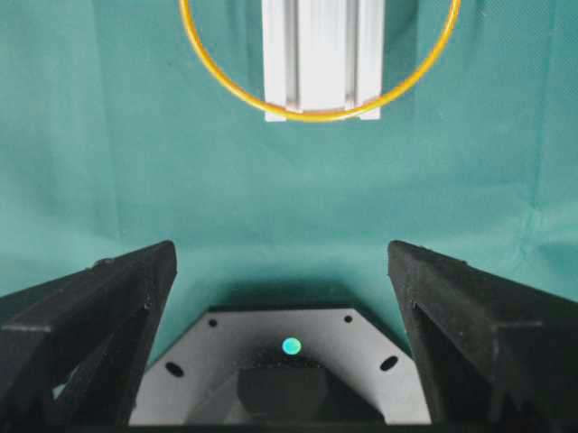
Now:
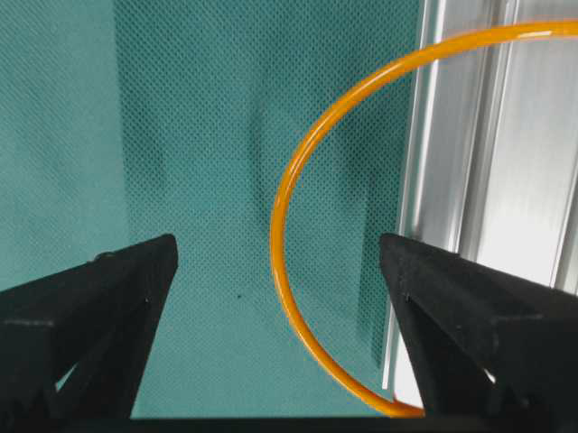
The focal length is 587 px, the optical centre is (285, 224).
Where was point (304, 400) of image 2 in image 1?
[223, 141]
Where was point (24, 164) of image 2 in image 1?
out of view
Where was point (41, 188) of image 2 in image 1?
out of view
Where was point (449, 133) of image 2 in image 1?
out of view
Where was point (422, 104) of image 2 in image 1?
out of view
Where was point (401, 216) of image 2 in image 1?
out of view
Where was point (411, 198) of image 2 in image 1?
out of view
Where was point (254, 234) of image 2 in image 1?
[174, 14]
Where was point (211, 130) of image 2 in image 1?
out of view
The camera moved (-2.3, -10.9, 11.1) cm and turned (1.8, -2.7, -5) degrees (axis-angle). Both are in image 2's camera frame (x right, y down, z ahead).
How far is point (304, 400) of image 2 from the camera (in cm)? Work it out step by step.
Same point in image 1: (223, 141)
Lens distortion: small
Corrected for the turn = (223, 141) rotated by (-1.8, 2.7, 5) degrees = (258, 156)
Shift in y = 156 - 400 = -244 px
Pixels from centre = 156 - 224 = -68 px
Depth = (focal length × move down - pixels from centre × move ahead) / shift = (587 × (-10.9) - (-68) × 11.1) / (-244) = (-6398.3 - (-754.8)) / (-244) = -5643.5 / (-244) = 23.1 cm
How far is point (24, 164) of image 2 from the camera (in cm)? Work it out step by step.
Same point in image 1: out of view, so can't triangulate
Estimated depth ≈ 19.8 cm
